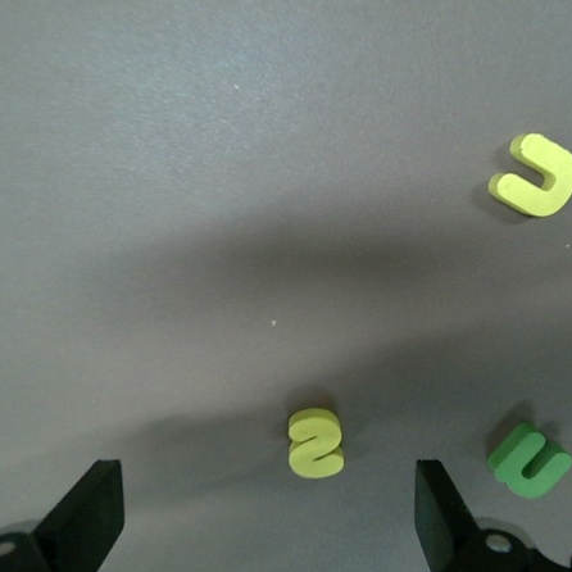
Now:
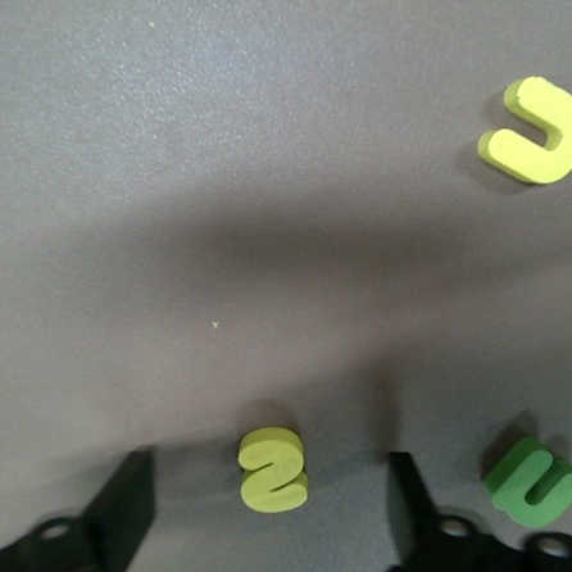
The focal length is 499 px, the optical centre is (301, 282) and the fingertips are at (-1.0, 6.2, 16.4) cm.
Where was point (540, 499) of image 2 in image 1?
[534, 474]
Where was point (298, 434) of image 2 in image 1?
[336, 414]
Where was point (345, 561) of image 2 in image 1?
[371, 523]
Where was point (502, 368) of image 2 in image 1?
[505, 364]
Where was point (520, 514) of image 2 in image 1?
[517, 486]
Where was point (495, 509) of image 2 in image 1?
[497, 481]
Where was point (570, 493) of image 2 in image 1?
[559, 469]
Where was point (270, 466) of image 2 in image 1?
[314, 439]
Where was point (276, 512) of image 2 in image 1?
[317, 478]
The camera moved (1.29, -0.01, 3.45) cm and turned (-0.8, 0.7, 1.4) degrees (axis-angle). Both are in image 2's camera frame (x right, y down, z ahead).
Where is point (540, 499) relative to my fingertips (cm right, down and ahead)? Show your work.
In image 1: (534, 474)
Lens distortion: small
With the camera's turn undone = (534, 474) rotated by (0.8, -0.7, -1.4) degrees = (530, 459)
Parallax in y = 459 - 499 = -40 px
Pixels from centre = 459 - 282 = 177 px
Depth = (focal length * move down - pixels from centre * move ahead) / parallax = (499 * (-0.01) - 177 * 3.45) / (-40) = (-4.99 - 610.65) / (-40) = -615.64 / (-40) = 15.4 cm
Right of the camera ~ 7.5 cm
Down from the camera ~ 6.8 cm
From the fingertips = (right, down, depth) - fingertips = (7.5, 6.8, 15.4) - (-1.0, 6.2, 16.4) = (8.5, 0.6, -1.0) cm
Between the fingers? no
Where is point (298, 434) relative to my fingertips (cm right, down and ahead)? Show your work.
In image 1: (336, 414)
Lens distortion: small
With the camera's turn undone = (336, 414) rotated by (0.8, -0.7, -1.4) degrees = (333, 406)
Parallax in x = 333 - 298 = 35 px
Pixels from centre = 333 - 301 = 32 px
Depth = (focal length * move right - pixels from centre * move ahead) / parallax = (499 * 1.29 - 32 * 3.45) / 35 = (643.71 - 110.4) / 35 = 533.31 / 35 = 15.2 cm
Right of the camera = (x - centre x) * depth / focal length = (298 - 301) * 15.2 / 499 = -0.1 cm
Down from the camera = (y - centre y) * depth / focal length = (434 - 282) * 15.2 / 499 = 4.6 cm
From the fingertips = (right, down, depth) - fingertips = (-0.1, 4.6, 15.2) - (-1.0, 6.2, 16.4) = (0.9, -1.6, -1.2) cm
Between the fingers? maybe
